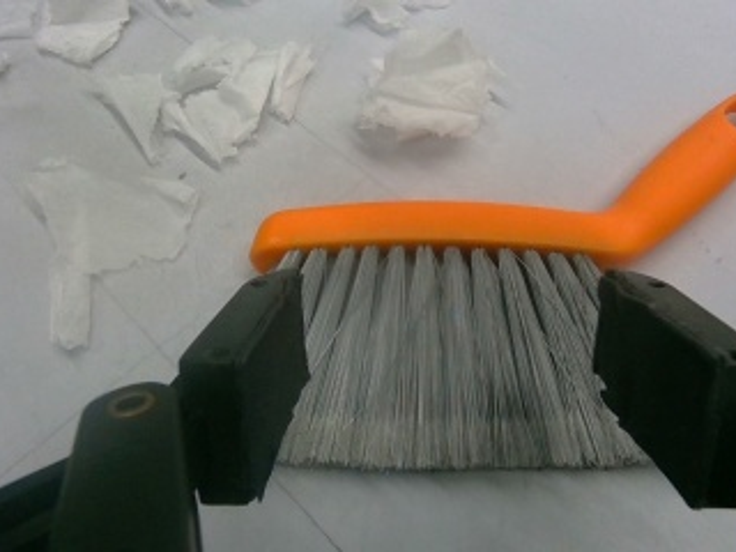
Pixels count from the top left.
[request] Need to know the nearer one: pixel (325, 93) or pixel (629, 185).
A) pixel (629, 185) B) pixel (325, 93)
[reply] A
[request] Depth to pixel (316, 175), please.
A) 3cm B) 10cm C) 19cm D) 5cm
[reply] C
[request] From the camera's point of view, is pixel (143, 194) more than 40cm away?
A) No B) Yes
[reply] A
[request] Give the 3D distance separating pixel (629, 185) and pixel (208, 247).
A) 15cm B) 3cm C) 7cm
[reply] A
